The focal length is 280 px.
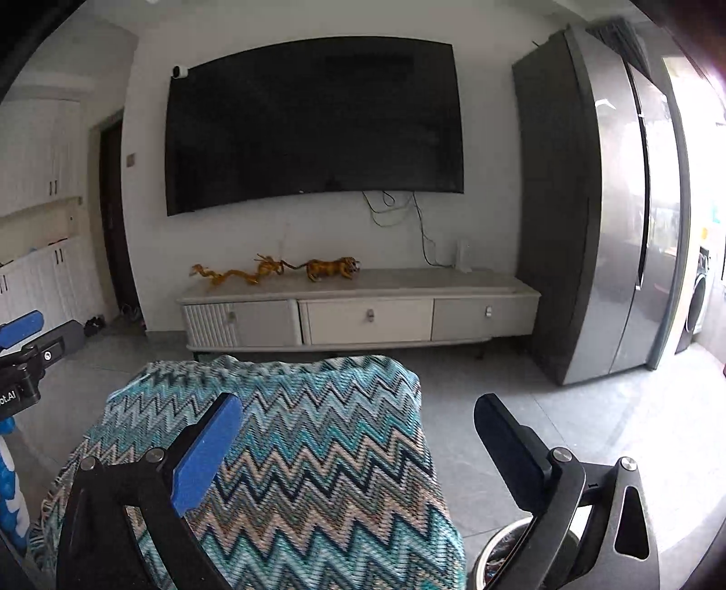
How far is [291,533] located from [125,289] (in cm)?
291.5

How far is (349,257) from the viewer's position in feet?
4.31

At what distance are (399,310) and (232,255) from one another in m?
0.92

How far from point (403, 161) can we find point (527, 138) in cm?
75.9

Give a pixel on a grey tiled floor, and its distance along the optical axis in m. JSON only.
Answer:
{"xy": [529, 405], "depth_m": 0.996}

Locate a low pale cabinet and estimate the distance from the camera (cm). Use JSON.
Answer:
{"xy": [363, 312], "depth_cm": 122.5}

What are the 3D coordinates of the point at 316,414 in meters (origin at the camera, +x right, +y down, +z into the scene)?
(-0.066, 0.155, 0.420)

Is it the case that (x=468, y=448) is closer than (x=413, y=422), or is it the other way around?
(x=413, y=422)

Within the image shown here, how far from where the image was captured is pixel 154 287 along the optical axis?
1.43 m

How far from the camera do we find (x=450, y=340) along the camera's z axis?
1.29 m

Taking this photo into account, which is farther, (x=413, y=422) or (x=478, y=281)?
(x=478, y=281)

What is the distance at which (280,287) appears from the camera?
123.7cm

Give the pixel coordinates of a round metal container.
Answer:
(503,553)

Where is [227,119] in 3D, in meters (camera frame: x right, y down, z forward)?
(-0.655, -0.990, 1.026)

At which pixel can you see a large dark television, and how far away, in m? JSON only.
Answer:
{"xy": [313, 122], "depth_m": 1.075}

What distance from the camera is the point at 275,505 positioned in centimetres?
26.7

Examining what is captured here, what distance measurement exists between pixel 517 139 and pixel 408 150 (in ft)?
2.29

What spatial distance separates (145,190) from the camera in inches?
46.72

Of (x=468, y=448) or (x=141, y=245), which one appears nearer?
(x=468, y=448)

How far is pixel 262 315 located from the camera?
3.984 feet

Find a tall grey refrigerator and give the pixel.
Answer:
(604, 204)

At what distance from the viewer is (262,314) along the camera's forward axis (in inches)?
47.72
